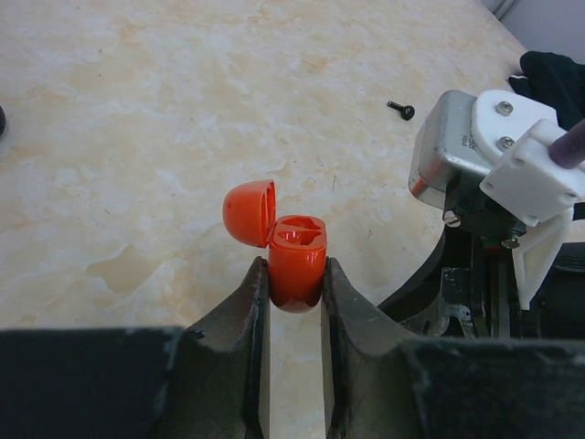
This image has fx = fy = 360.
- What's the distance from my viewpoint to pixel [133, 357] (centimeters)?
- 3.4 centimeters
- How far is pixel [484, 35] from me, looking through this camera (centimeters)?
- 66.3 centimeters
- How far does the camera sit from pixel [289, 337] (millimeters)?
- 235 millimeters
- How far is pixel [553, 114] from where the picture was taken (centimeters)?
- 13.0 centimeters
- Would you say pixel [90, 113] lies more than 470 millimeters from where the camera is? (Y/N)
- N
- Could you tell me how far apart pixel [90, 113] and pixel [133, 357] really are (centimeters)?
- 29.4 centimeters
